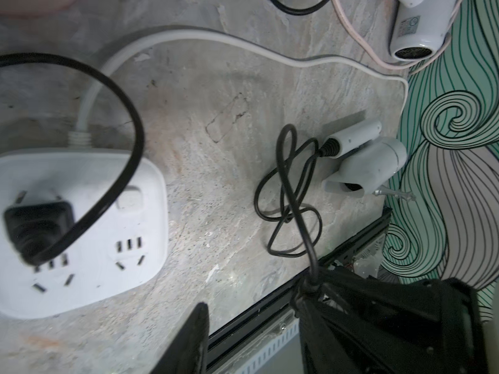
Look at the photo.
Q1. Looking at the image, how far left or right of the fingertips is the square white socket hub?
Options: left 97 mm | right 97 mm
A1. left 97 mm

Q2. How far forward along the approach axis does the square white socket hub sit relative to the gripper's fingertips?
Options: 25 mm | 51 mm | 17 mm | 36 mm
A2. 51 mm

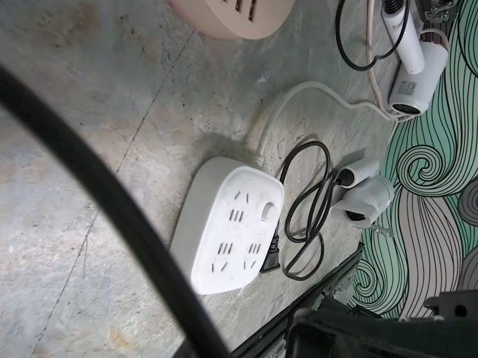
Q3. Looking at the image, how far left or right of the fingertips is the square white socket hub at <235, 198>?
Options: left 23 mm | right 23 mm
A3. left 23 mm

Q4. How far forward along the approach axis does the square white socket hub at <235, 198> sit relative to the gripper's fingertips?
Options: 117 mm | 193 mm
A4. 117 mm

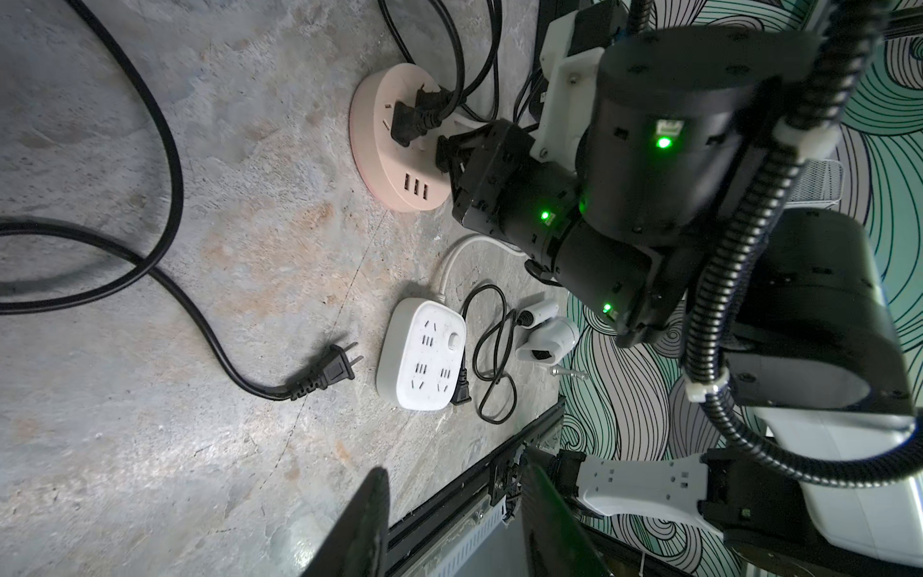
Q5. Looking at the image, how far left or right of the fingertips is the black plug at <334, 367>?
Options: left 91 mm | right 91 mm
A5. left 91 mm

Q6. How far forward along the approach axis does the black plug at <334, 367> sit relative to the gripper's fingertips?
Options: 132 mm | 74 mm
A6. 132 mm

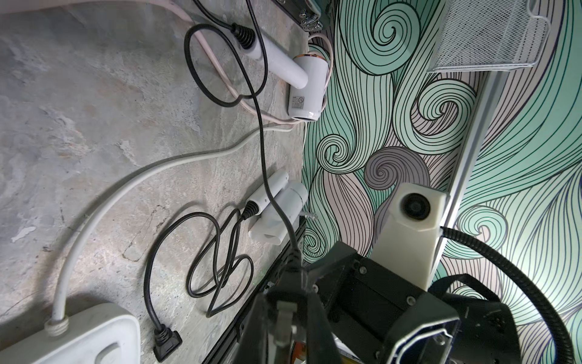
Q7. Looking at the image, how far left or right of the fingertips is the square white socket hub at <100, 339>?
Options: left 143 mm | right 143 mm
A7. left 143 mm

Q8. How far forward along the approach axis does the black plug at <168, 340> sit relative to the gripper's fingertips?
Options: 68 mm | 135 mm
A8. 68 mm

